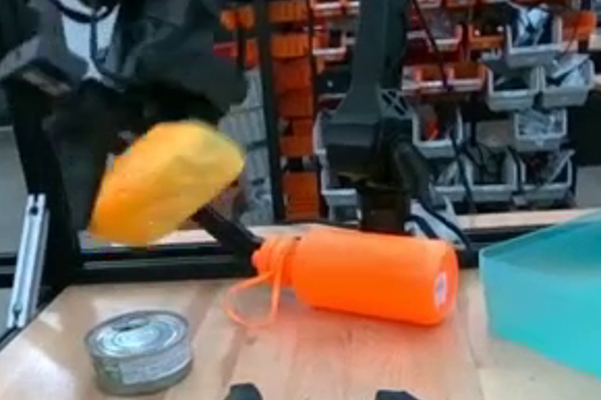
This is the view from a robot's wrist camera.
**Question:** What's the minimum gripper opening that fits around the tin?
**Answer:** 0.075 m

